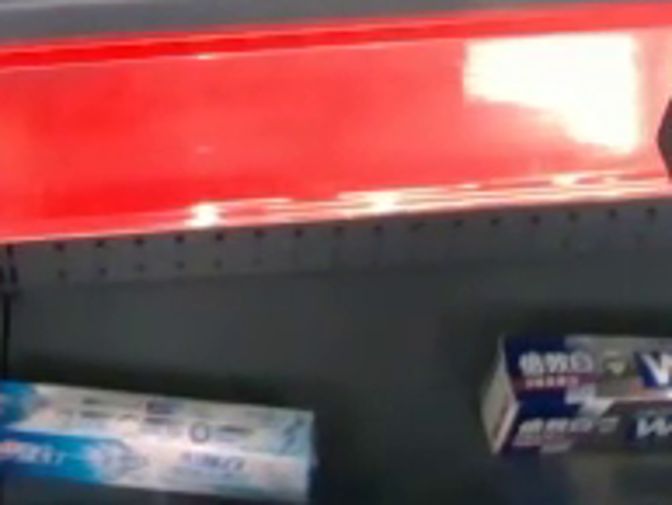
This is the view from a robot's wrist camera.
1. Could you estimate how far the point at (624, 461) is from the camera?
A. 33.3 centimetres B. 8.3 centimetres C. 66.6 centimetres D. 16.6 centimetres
C
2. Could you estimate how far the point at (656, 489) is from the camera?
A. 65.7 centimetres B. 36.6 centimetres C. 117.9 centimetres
A
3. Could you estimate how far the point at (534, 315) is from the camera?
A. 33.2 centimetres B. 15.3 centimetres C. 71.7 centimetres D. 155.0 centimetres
C
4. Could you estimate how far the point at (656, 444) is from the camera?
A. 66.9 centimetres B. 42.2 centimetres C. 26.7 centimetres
A
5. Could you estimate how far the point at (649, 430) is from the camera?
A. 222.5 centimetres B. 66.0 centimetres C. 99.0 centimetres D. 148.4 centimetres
B
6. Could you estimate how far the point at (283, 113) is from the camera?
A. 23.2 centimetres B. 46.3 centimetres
A
